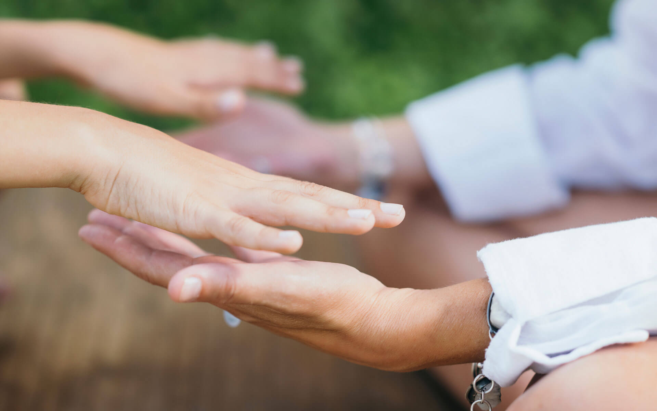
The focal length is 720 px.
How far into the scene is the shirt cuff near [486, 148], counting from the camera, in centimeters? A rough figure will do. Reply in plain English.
From the viewpoint of this photo, the shirt cuff near [486, 148] is 48 cm away.
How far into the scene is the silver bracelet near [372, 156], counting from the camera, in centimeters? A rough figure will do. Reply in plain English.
From the viewpoint of this photo, the silver bracelet near [372, 156] is 52 cm away.
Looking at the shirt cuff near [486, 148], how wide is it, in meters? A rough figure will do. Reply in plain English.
From the image, the width of the shirt cuff near [486, 148] is estimated at 0.10 m.
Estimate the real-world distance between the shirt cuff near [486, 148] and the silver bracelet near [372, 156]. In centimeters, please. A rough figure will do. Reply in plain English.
The distance separating the shirt cuff near [486, 148] and the silver bracelet near [372, 156] is roughly 8 cm.
